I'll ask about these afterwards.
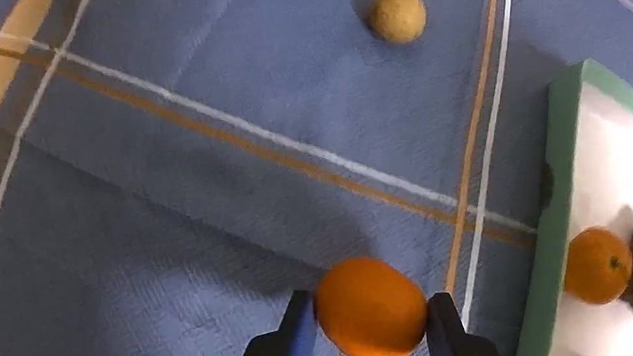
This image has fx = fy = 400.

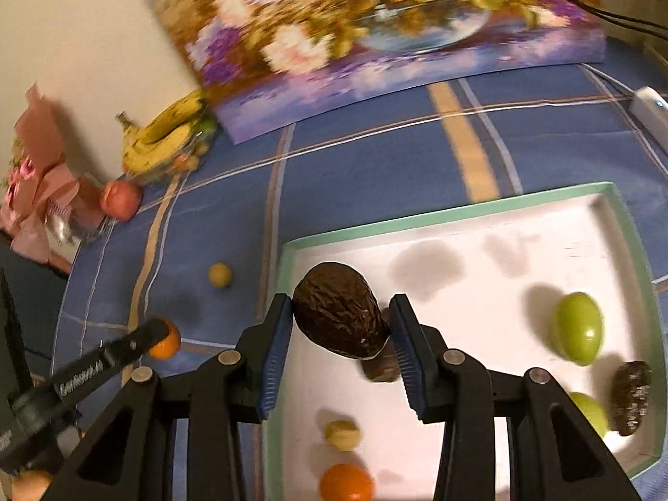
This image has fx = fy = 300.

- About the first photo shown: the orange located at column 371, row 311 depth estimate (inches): 4.1
